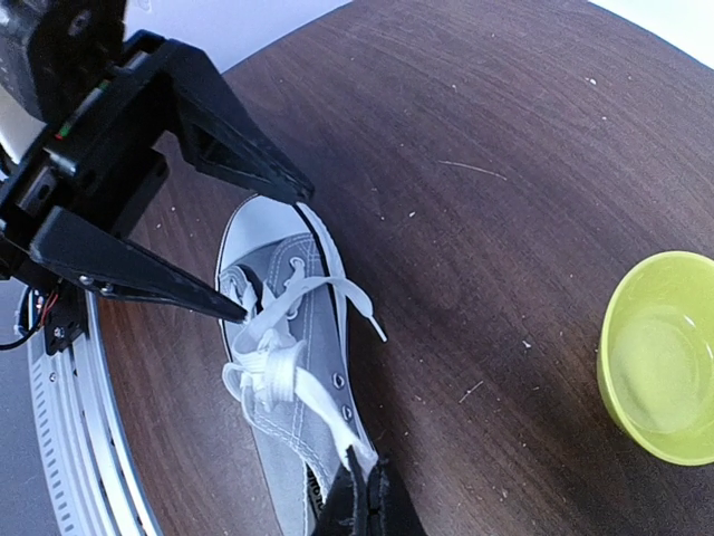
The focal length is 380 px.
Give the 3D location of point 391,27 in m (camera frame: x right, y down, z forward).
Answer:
(0.035, -0.292, 0.401)

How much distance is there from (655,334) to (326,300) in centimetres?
20.1

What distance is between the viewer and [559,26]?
0.342 metres

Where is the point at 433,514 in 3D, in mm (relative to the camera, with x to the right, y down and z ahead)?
(40, 139, 179)

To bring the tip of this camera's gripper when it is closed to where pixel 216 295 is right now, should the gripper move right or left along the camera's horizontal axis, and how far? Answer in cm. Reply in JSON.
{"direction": "left", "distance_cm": 5.2}

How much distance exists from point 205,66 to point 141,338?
24.4 centimetres

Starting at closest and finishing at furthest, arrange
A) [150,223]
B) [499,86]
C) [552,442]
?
[552,442], [499,86], [150,223]

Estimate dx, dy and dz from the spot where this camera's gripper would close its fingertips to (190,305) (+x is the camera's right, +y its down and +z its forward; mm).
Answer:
(-60, -41, 28)

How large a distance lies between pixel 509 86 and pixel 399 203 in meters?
0.167

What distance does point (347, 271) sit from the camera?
0.860 feet

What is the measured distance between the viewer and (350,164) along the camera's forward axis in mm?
307

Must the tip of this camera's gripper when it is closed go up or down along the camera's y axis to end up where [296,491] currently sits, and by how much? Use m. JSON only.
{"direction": "down", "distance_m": 0.059}

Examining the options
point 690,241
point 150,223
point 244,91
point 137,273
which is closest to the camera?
point 137,273

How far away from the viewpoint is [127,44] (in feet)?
0.381

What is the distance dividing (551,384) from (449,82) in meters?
0.281

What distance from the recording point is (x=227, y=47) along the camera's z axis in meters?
0.453

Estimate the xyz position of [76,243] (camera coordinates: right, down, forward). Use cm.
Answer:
(-9.2, -0.7, 9.7)

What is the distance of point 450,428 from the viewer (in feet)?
0.655

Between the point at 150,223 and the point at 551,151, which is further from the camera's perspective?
the point at 150,223

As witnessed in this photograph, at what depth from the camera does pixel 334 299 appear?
22.0 centimetres

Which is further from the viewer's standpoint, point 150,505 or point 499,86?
point 499,86

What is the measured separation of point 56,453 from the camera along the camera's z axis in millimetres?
245

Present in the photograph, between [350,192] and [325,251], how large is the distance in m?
0.075

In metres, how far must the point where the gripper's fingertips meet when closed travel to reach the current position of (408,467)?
0.122

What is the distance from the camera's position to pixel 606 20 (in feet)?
1.098

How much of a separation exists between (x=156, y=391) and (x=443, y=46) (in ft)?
1.419
